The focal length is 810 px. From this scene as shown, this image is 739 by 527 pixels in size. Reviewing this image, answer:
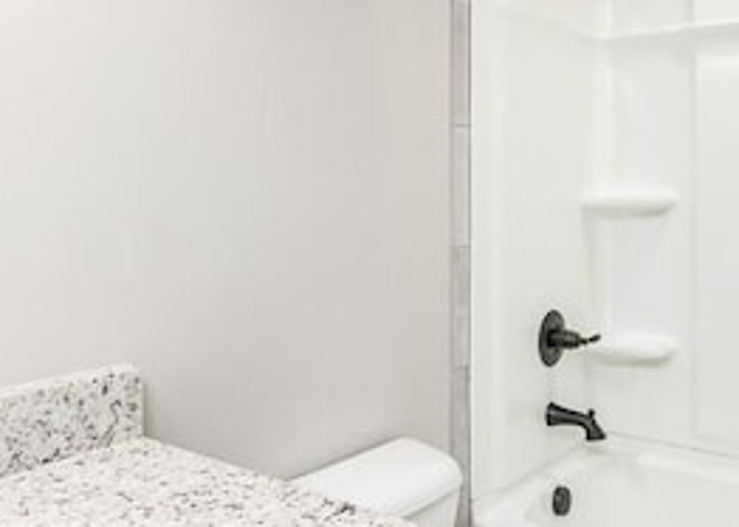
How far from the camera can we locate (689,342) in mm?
2395

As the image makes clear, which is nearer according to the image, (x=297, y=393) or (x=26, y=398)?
(x=26, y=398)

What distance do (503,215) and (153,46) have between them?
107 cm

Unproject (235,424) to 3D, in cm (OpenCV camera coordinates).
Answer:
(-23, 28, 152)

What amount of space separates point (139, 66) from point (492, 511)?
1414mm

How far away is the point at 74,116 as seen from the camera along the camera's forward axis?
124cm

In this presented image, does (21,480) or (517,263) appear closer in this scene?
(21,480)

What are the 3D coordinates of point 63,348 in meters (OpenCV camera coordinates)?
(-0.44, 0.12, 1.25)

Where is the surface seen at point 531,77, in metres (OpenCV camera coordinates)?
(0.46, -0.53, 2.20)

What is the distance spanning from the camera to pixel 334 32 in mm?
1662

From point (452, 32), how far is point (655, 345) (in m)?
1.14

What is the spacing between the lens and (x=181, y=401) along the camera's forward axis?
142 centimetres

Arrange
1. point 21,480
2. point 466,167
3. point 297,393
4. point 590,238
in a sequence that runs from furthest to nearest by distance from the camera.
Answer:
point 590,238 → point 466,167 → point 297,393 → point 21,480

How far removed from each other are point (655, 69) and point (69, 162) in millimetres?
1835

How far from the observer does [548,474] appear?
2329mm

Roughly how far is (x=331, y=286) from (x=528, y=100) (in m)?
0.88

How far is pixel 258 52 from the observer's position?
4.95 ft

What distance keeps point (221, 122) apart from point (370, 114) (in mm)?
414

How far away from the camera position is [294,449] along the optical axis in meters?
1.64

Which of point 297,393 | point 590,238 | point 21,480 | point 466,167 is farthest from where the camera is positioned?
point 590,238

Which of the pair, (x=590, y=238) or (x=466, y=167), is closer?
(x=466, y=167)

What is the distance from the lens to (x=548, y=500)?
2242mm

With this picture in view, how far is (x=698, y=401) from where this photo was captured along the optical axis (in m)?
2.39
